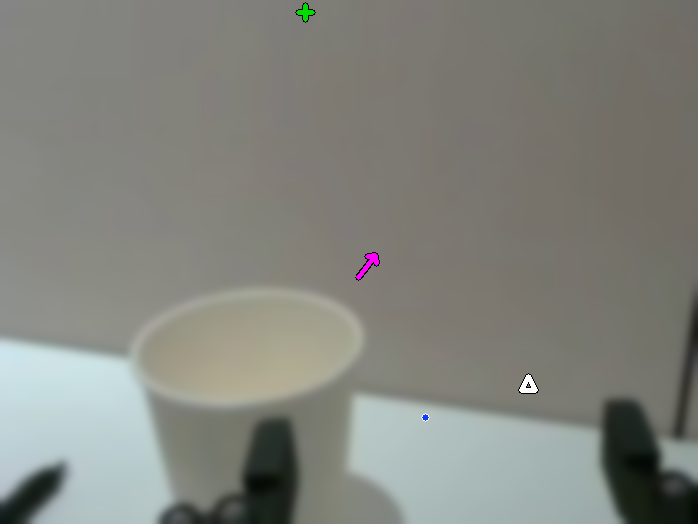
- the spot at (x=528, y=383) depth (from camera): 44 centimetres
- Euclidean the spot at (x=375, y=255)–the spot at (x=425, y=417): 10 centimetres
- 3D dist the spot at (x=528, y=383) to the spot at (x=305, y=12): 24 centimetres
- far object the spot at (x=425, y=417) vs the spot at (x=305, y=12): the spot at (x=425, y=417)
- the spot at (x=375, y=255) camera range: 44 centimetres
